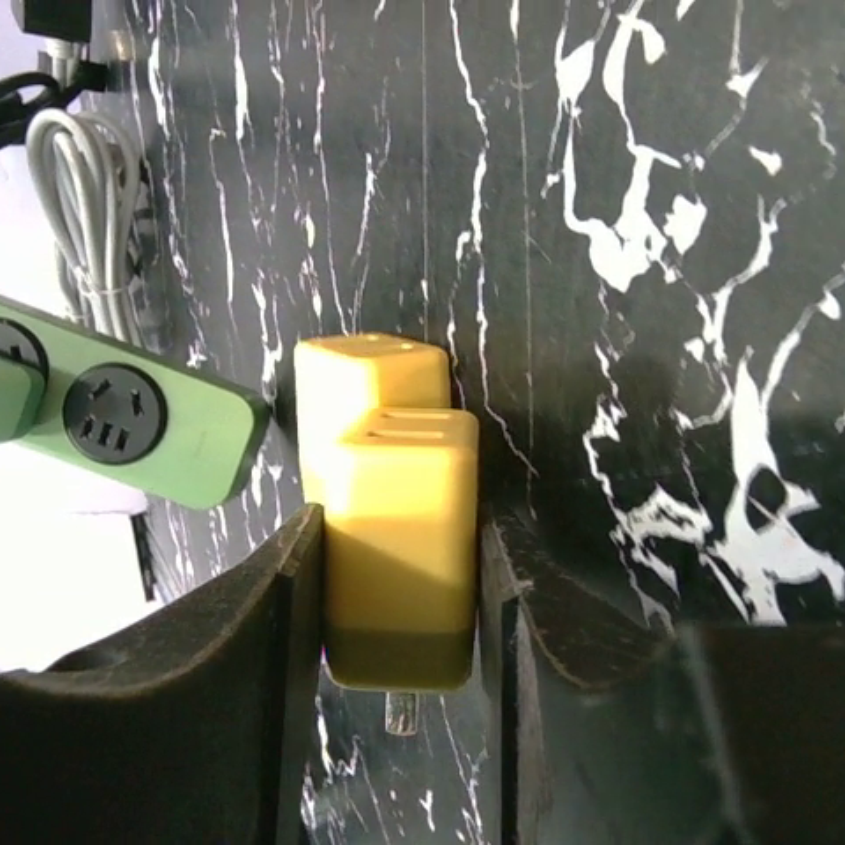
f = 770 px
1. Suppose a robot must pull the strip, not push it, so it lines up with the image centre. Which side of the strip should the gripper hold, right or left?
Options: right | left
right
2. Which way, right or left in the camera view, would the yellow plug need to slide to close the horizontal gap with the strip?
Options: left | right
left
3. Starting at the camera, which would the arm touch after the shorter straight move, the yellow plug or the strip?
Options: the strip | the yellow plug
the yellow plug
